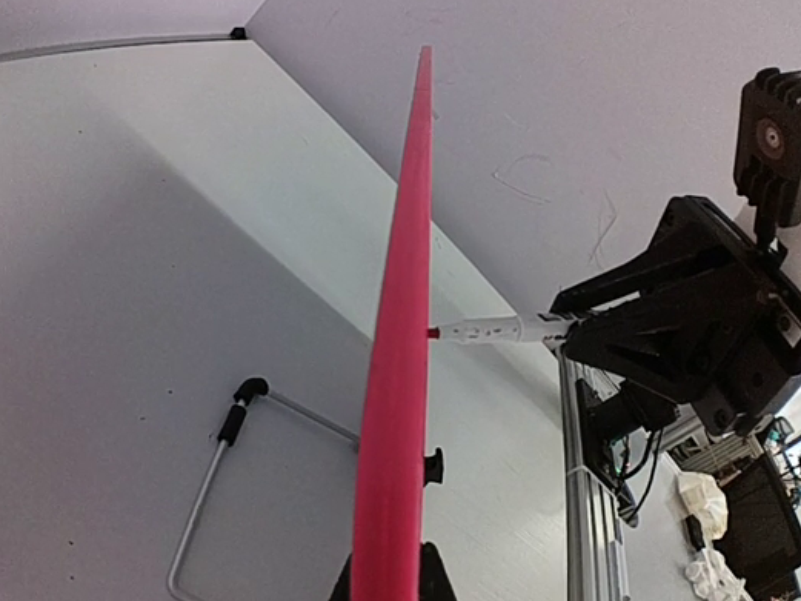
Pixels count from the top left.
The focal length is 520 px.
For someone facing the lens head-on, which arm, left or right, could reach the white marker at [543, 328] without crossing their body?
left
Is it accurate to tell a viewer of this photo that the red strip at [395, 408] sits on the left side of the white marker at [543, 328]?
yes
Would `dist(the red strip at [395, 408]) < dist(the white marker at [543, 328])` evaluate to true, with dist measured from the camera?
yes
